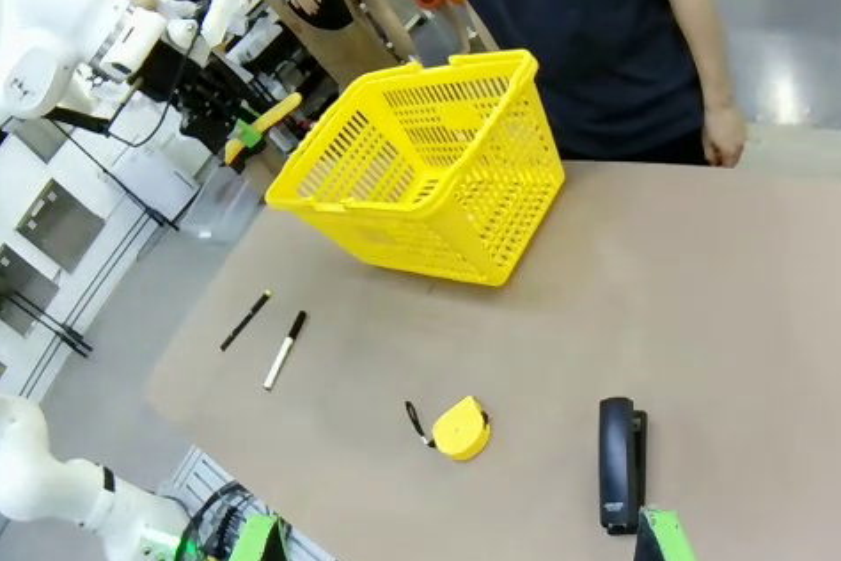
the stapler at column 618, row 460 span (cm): 12
